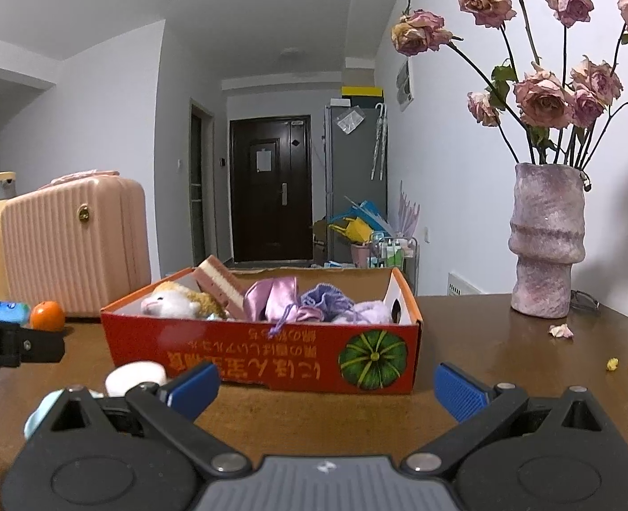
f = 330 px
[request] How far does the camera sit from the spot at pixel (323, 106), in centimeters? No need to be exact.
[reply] 453 centimeters
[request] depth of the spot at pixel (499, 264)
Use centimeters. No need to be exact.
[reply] 100 centimeters
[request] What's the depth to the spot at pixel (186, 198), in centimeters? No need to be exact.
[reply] 331 centimeters
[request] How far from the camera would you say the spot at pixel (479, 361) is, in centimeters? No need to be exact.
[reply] 32 centimeters
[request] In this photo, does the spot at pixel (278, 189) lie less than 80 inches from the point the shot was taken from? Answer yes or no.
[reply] no
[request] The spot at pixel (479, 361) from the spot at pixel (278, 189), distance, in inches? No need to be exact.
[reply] 183 inches
